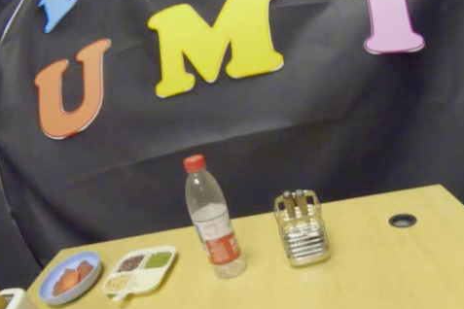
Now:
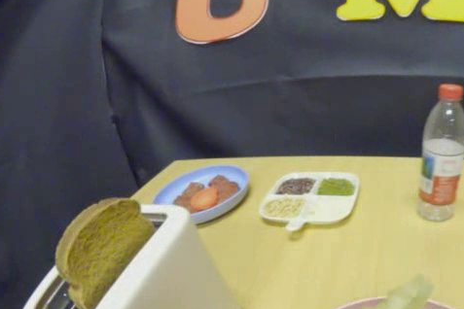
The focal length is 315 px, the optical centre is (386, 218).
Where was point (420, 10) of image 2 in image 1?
[225, 70]
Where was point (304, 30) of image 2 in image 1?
[134, 113]
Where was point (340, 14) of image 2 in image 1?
[159, 92]
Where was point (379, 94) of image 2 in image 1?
hidden
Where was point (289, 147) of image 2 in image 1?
[144, 222]
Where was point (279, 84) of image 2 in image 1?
[124, 167]
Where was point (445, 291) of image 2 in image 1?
out of view
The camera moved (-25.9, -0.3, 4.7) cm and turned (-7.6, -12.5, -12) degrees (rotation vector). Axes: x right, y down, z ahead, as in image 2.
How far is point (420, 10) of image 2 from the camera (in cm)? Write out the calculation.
Same point in image 1: (225, 70)
Lens distortion: too large to triangulate
Depth ≈ 60.2 cm
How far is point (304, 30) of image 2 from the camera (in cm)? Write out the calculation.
Same point in image 1: (134, 113)
Lens distortion: too large to triangulate
Depth ≈ 62.0 cm
